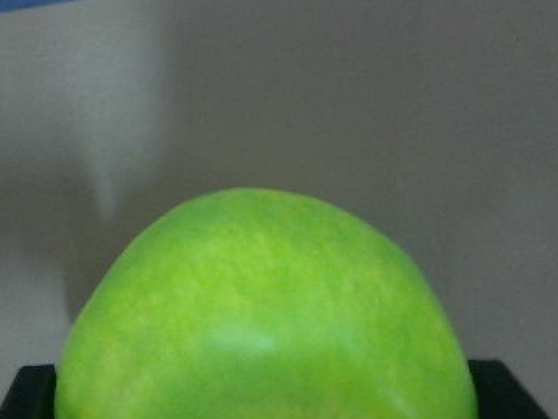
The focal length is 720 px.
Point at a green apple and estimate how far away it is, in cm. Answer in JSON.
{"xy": [261, 341], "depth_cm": 12.1}
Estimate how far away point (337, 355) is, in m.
0.120
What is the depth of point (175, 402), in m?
0.121
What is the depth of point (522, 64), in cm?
16.9
